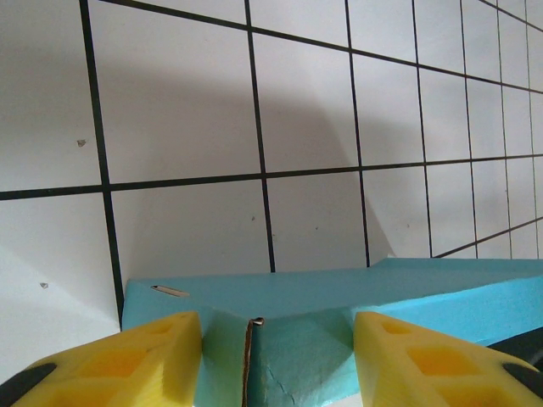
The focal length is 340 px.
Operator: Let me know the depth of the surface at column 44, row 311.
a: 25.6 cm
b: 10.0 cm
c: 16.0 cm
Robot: c
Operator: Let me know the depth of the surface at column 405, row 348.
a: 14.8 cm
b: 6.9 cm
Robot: b
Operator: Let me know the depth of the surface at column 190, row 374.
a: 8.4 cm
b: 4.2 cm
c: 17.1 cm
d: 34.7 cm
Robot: a
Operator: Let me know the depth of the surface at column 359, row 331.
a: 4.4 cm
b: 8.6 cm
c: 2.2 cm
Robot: b
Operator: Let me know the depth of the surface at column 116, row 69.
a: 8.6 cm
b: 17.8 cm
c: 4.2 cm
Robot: b
